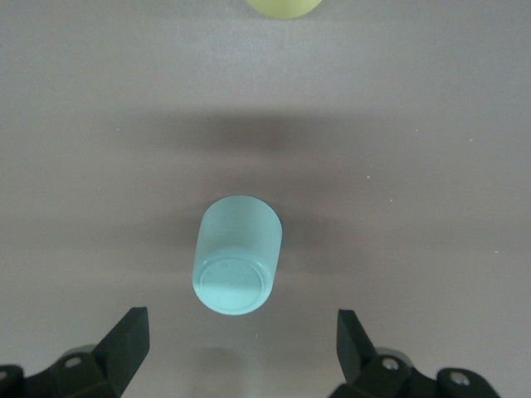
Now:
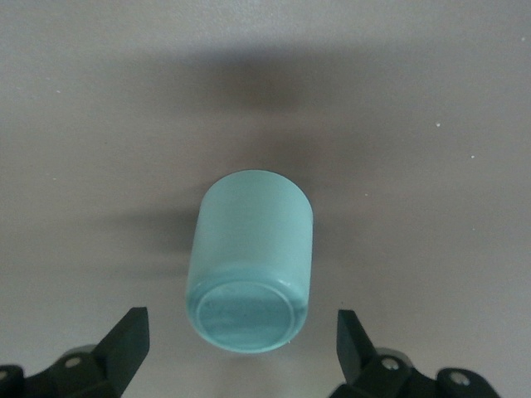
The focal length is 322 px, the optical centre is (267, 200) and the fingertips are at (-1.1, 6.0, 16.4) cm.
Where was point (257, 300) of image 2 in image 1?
[241, 274]
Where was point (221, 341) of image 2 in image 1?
[214, 302]
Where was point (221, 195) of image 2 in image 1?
[219, 209]
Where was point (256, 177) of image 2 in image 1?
[245, 199]
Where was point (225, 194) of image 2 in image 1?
[222, 209]
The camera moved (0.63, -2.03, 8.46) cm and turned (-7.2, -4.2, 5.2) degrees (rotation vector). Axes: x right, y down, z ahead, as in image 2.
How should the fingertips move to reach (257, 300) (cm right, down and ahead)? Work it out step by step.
Same point in image 1: (241, 274)
Lens distortion: small
Corrected for the turn = (241, 274) rotated by (7.2, 4.2, -5.2) degrees = (270, 233)
Parallax in y = 233 - 300 = -67 px
Pixels from centre = 233 - 200 = 33 px
Depth = (focal length · move down - pixels from centre · move ahead) / parallax = (322 · (-2.03) - 33 · 8.46) / (-67) = (-653.66 - 279.18) / (-67) = -932.84 / (-67) = 13.9 cm
Right of the camera = (x - centre x) · depth / focal length = (257 - 267) · 13.9 / 322 = -0.4 cm
Down from the camera = (y - centre y) · depth / focal length = (300 - 200) · 13.9 / 322 = 4.3 cm
Offset = (right, down, depth) - fingertips = (-0.4, 4.3, 13.9) - (-1.1, 6.0, 16.4) = (0.7, -1.7, -2.5) cm
Is that point where the fingertips would close? no
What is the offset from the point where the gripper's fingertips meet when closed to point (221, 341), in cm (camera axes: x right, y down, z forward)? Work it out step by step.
Same point in image 1: (214, 302)
Lens distortion: small
Corrected for the turn = (214, 302) rotated by (7.2, 4.2, -5.2) degrees = (247, 261)
Parallax in y = 261 - 341 = -80 px
Pixels from centre = 261 - 200 = 61 px
Depth = (focal length · move down - pixels from centre · move ahead) / parallax = (322 · (-2.03) - 61 · 8.46) / (-80) = (-653.66 - 516.06) / (-80) = -1169.72 / (-80) = 14.6 cm
Right of the camera = (x - centre x) · depth / focal length = (221 - 267) · 14.6 / 322 = -2.1 cm
Down from the camera = (y - centre y) · depth / focal length = (341 - 200) · 14.6 / 322 = 6.4 cm
Offset = (right, down, depth) - fingertips = (-2.1, 6.4, 14.6) - (-1.1, 6.0, 16.4) = (-1.0, 0.4, -1.8) cm
Is that point where the fingertips would close? yes
